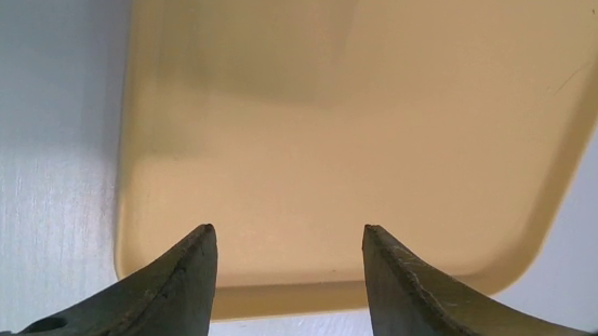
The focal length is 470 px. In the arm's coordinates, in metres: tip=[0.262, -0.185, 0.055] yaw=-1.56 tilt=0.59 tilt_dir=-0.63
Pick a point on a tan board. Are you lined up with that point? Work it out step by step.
Tan board: at (376, 57)
Spot straight below the gripper: (247, 179)
Offset right in the image ~ 0.055 m
Offset up in the image ~ 0.045 m
Image right, in the arm's axes = (cos(yaw), sin(yaw)) = (cos(-1.56), sin(-1.56)) = (0.011, -1.000)
Image up, in the arm's axes = (-sin(yaw), cos(yaw)) = (1.000, 0.011)
Move = offset right * image right + offset up * image up = 0.055 * (0.011, -1.000) + 0.045 * (1.000, 0.011) = (0.046, -0.055) m
Target = tip + move = (0.262, -0.185) + (0.046, -0.055) = (0.308, -0.240) m
Distance to move = sqrt(0.046**2 + (-0.055)**2) = 0.072 m
Lined up (within 0.02 m)? 0.072 >= 0.02, so no
